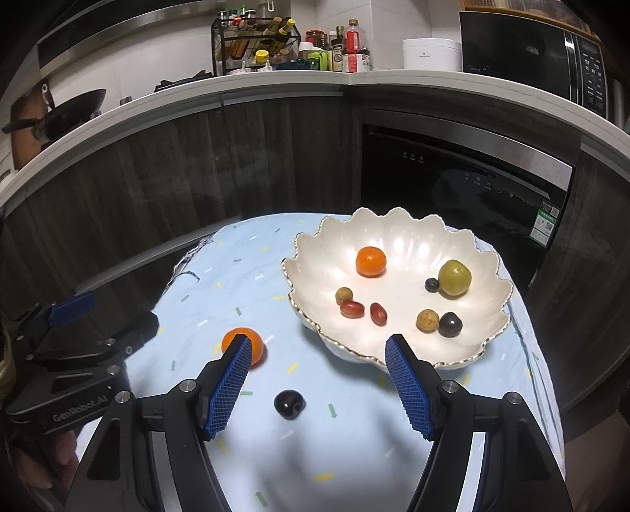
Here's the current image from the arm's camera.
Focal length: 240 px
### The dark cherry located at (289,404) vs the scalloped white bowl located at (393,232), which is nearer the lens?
dark cherry

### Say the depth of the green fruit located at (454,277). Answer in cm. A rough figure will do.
28

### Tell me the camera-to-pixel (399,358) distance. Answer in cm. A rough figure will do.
9

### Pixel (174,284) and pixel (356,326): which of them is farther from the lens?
pixel (174,284)

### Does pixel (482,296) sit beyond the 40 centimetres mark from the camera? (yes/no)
No.

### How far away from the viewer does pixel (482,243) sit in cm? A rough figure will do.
38

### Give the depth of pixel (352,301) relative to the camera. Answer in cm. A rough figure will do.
29

